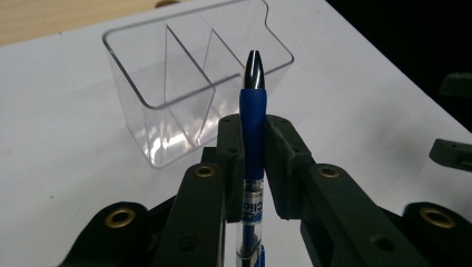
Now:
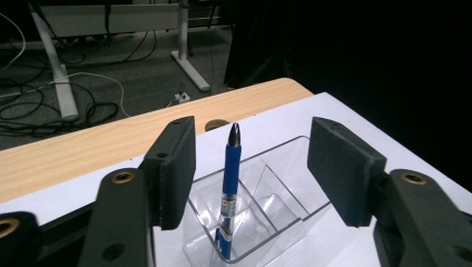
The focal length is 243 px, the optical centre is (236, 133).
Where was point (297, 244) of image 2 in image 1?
hidden
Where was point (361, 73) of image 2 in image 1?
out of view
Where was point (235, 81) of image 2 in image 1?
out of view
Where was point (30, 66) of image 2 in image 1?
out of view
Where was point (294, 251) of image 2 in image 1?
hidden
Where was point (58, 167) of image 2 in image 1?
out of view
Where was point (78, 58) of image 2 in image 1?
out of view
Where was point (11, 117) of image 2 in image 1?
out of view
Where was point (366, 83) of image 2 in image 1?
out of view
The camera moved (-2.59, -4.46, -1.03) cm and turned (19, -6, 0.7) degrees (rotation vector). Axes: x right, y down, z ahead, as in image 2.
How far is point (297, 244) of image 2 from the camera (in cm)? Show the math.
Match in image 1: hidden, so can't triangulate
Depth ≈ 25.8 cm
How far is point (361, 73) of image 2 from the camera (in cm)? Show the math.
Match in image 1: out of view, so can't triangulate
Depth ≈ 96.5 cm
